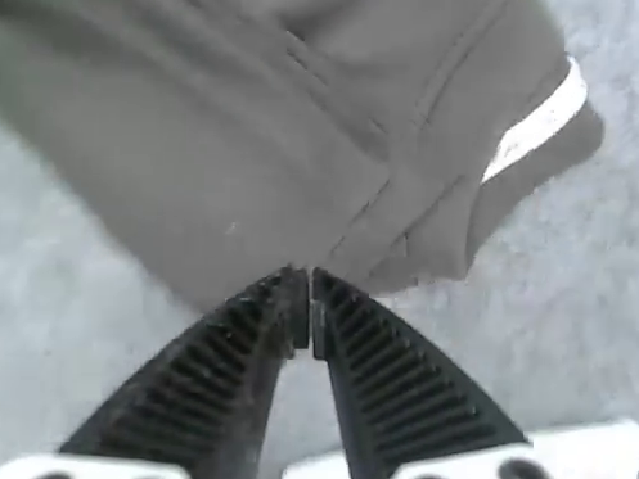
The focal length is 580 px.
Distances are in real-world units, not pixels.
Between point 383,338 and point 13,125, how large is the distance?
0.415ft

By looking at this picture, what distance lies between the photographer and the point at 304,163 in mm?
170

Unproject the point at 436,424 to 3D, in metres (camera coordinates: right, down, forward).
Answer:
(0.018, 0.028, 0.089)

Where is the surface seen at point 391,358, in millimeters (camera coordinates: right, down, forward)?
(13, 21, 106)

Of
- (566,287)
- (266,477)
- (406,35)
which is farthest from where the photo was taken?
(266,477)

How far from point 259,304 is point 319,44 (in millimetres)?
79

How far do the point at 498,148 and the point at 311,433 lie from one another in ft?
0.420

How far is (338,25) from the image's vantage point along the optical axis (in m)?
0.161

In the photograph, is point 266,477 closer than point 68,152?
No

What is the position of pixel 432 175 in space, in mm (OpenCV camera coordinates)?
(34, -19, 175)

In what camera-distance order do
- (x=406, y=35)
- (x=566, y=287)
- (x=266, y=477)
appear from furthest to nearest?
(x=266, y=477) → (x=566, y=287) → (x=406, y=35)

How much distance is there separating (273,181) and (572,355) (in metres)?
0.133

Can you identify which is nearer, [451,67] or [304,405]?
[451,67]

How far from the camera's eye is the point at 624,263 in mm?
204

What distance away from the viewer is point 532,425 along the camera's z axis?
0.234 m

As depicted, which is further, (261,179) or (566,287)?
(566,287)

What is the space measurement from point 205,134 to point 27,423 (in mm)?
130

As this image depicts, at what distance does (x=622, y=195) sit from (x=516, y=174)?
41mm

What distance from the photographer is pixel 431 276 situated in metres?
0.196

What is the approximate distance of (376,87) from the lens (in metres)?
0.167

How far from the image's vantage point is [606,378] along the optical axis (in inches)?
8.93

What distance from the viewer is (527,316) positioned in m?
0.211

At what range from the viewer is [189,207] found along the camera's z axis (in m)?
0.178
